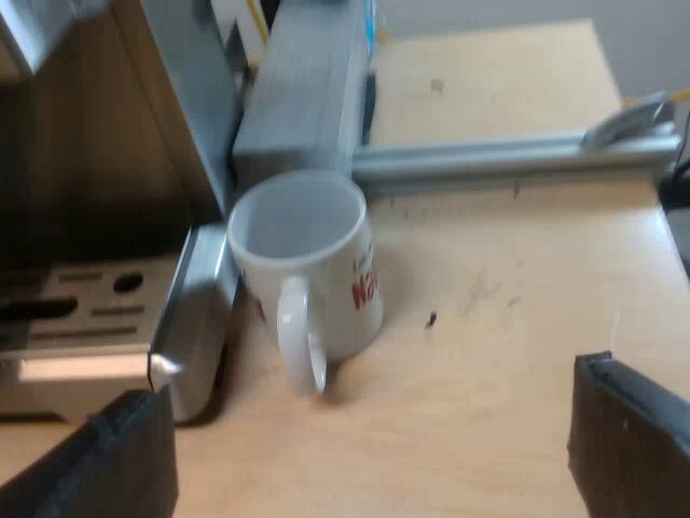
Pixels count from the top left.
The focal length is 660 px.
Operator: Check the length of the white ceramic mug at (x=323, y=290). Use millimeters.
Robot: It's 120 millimeters long.
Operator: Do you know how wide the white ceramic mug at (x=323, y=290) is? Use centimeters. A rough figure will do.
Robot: It measures about 7 centimeters.
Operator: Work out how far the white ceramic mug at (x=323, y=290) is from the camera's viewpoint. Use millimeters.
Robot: Close to 365 millimeters.
